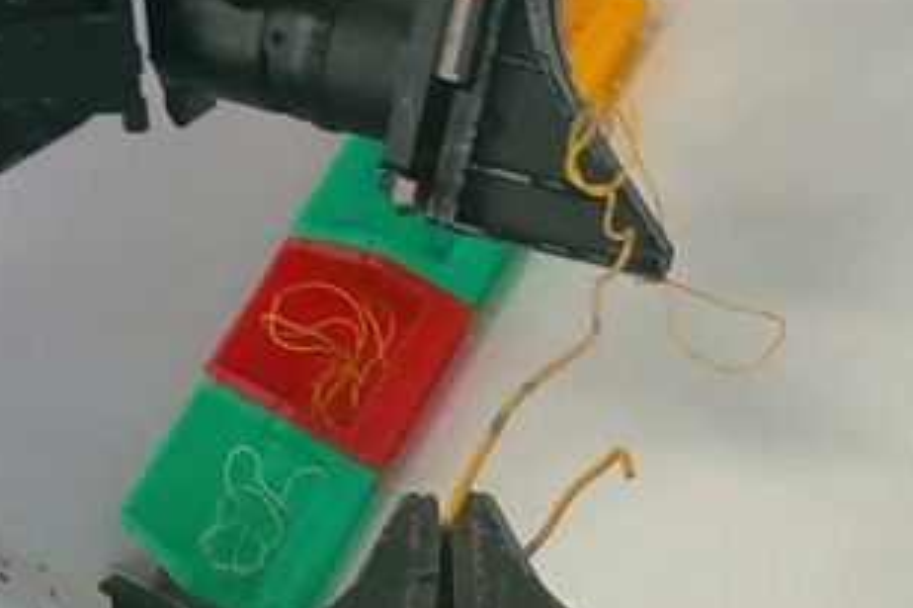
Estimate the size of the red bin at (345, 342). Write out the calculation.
True size ≈ 12.0 cm
Edges: (296, 422), (387, 263)
Apparent size = sqrt((387 - 296)^2 + (422 - 263)^2) = 183 px
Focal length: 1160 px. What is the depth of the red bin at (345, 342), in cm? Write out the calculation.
Depth = focal length * true size / apparent size = 1160 * 12.0 / 183 = 76.1 cm
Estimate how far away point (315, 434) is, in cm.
74.1
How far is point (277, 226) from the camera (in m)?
1.026
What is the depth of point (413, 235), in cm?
84.2
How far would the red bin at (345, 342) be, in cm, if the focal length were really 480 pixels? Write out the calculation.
Depth = focal length * true size / apparent size = 480 * 12.0 / 183 = 31.5 cm
